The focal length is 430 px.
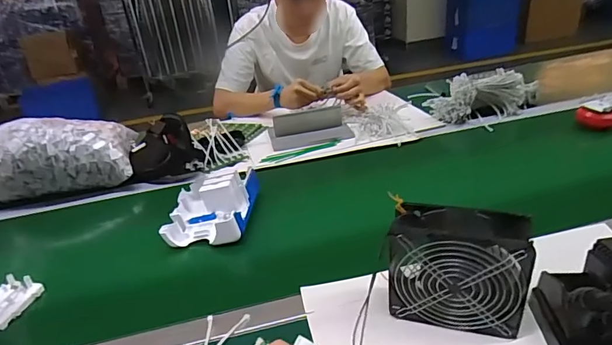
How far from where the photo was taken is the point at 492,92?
3.342 ft

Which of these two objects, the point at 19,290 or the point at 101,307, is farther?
the point at 101,307

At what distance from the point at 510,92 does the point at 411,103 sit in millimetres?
242

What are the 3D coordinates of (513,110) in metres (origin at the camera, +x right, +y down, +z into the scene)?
(0.496, -0.149, 1.022)

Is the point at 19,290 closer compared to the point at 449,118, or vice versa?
the point at 19,290

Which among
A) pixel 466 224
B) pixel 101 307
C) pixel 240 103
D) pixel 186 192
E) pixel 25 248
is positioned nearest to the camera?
pixel 466 224

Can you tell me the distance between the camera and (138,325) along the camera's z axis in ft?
3.806

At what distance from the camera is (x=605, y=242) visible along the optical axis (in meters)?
0.516

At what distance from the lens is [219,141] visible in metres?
0.999

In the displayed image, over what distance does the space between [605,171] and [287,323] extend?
3.071ft

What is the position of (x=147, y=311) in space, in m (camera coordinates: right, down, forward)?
(-0.433, 0.379, 1.169)

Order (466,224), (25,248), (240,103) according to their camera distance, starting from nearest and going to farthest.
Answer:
(466,224)
(25,248)
(240,103)

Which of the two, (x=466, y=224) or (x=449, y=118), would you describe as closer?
(x=466, y=224)

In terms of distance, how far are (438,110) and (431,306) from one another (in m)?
0.633

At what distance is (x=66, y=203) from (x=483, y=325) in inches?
33.26

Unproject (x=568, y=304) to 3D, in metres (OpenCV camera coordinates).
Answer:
(0.289, 0.145, 0.470)

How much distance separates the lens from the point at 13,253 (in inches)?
37.33

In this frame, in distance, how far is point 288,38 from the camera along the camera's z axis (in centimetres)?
126.2

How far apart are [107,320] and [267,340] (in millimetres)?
758

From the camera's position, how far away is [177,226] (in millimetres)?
720

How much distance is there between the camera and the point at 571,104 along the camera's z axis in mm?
962

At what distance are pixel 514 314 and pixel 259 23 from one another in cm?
103.2

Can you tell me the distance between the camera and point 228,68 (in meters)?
1.242
